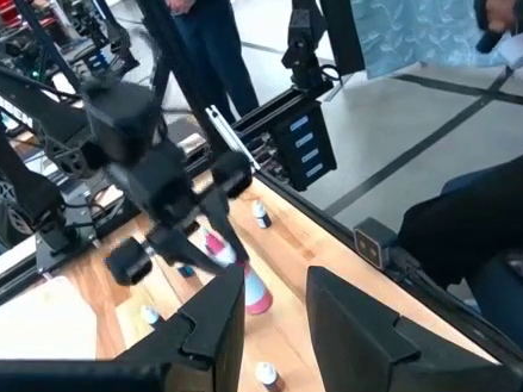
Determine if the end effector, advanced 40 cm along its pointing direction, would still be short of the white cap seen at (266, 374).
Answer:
No.
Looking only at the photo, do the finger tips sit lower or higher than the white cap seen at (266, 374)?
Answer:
Higher.
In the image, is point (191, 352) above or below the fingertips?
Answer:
Below.
